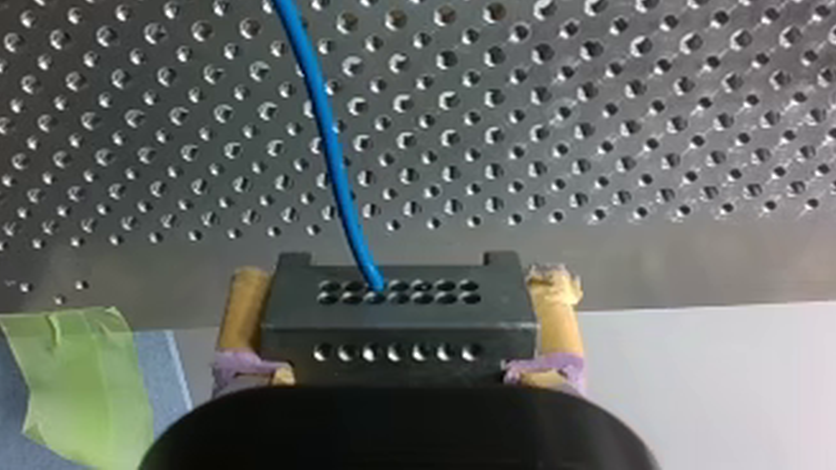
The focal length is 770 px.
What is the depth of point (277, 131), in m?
0.347
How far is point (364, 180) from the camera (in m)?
0.366
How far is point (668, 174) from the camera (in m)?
0.357
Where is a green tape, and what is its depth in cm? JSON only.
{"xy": [75, 348], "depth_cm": 43.6}
